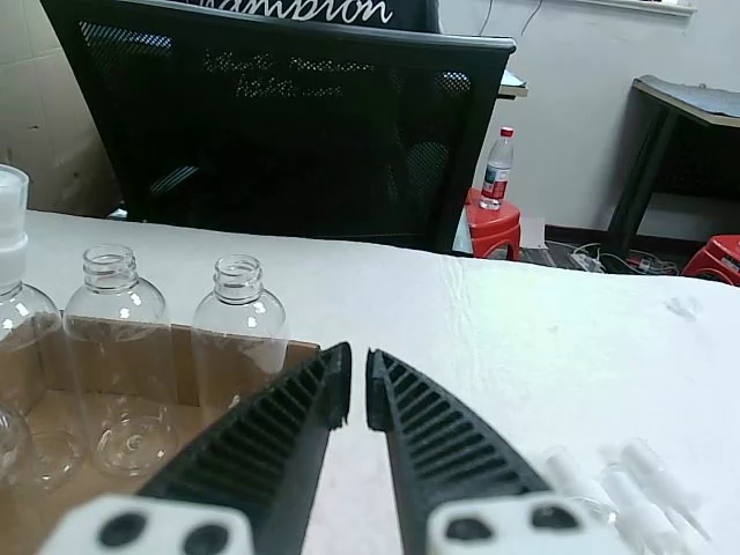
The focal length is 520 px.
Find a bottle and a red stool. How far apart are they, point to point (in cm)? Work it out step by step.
Bottle: pixel (502, 153), depth ≈ 135.3 cm
Red stool: pixel (494, 228), depth ≈ 140.3 cm
Offset across the image ≈ 19.0 cm
Depth offset = 140.3 − 135.3 = 5.0 cm
Straight-line distance = √(offset across the image² + depth offset²) = √(19.0² + 5.0²) = 19.6 cm
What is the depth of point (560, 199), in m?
2.157
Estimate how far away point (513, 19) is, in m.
1.823
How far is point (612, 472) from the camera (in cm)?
27.8
